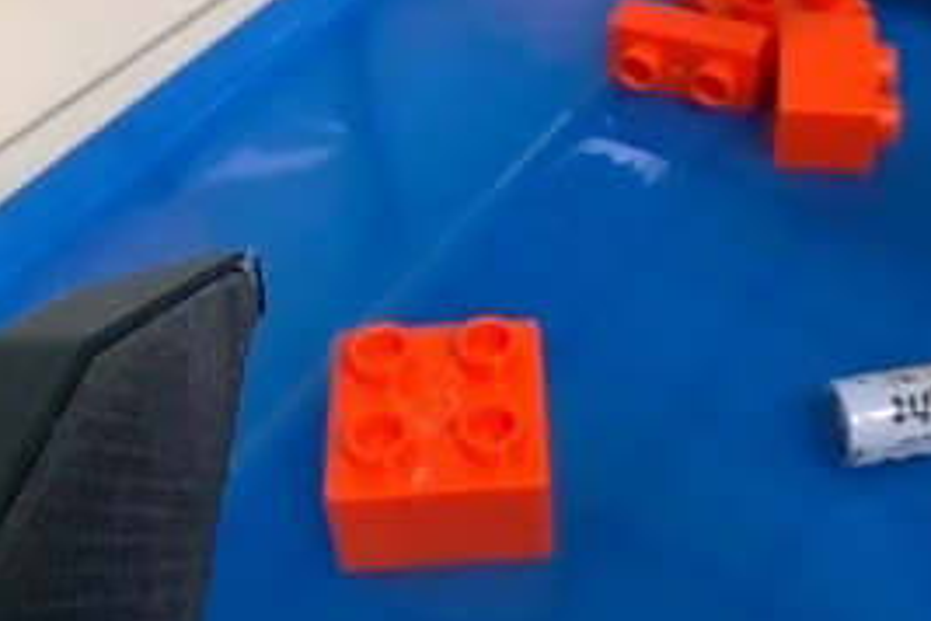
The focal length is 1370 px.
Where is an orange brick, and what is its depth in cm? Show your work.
Location: (441, 430)
Edge pixels: (428, 329), (444, 562)
Apparent size = sqrt((444 - 428)^2 + (562 - 329)^2) = 234 px
Real size ≈ 3.4 cm
Distance from the camera = focal length * real size / apparent size = 1370 * 3.4 / 234 = 19.9 cm
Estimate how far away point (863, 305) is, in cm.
23.6
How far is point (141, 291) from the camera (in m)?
0.087
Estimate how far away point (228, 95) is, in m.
0.186
